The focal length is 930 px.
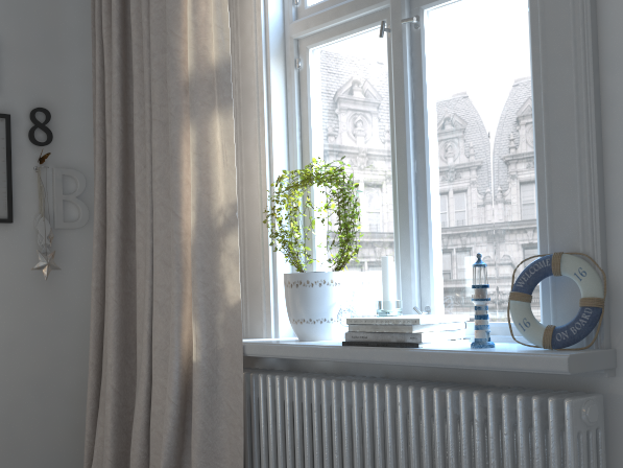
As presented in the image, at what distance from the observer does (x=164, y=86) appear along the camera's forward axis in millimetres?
3143

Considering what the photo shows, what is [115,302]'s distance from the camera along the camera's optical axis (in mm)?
3249

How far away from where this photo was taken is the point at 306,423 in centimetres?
271

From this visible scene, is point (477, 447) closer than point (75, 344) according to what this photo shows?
Yes

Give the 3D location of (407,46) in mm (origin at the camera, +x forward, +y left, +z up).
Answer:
(2724, -281, 547)

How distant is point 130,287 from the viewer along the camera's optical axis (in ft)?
10.9

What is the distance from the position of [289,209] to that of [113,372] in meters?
0.85

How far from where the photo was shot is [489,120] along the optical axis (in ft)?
8.33

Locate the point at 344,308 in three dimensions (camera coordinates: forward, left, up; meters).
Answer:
(2.68, -0.10, -0.22)

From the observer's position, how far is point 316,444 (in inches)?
105

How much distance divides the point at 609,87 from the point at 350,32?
1044mm

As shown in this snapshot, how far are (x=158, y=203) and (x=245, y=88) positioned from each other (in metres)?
0.49

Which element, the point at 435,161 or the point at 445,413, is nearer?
the point at 445,413

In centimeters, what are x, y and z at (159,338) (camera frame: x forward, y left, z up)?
(309, 51, -35)

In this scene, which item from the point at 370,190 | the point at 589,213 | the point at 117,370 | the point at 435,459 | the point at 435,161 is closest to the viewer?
the point at 589,213

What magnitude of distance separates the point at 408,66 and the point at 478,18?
0.83ft

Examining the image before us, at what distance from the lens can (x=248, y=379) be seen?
295 cm

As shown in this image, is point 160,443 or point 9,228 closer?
point 160,443

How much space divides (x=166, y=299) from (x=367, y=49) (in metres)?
1.05

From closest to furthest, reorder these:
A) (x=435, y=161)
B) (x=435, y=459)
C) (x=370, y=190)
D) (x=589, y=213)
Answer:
1. (x=589, y=213)
2. (x=435, y=459)
3. (x=435, y=161)
4. (x=370, y=190)

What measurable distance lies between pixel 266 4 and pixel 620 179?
4.84ft

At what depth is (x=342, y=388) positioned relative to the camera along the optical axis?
2584 mm

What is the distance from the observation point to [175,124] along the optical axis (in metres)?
3.01
